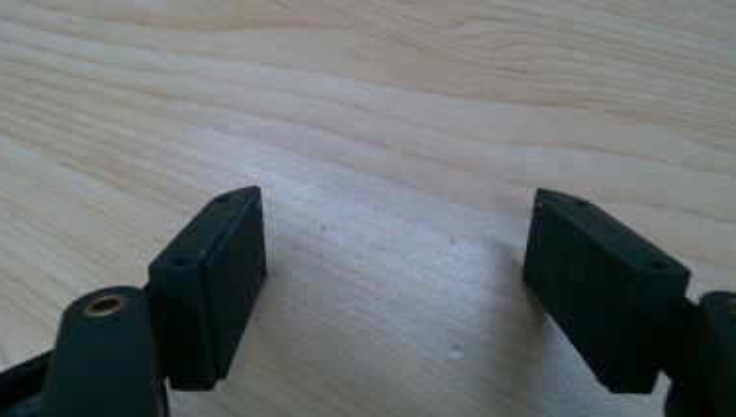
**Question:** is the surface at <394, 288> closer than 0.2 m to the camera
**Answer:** Yep.

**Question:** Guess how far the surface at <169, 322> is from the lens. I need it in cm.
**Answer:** ~6.0 cm.

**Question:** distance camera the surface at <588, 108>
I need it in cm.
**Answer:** ~13.1 cm.

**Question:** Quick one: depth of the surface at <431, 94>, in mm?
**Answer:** ~132 mm.

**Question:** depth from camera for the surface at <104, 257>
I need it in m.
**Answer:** ~0.106 m.

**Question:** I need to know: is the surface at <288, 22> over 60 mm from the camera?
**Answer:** Yep.

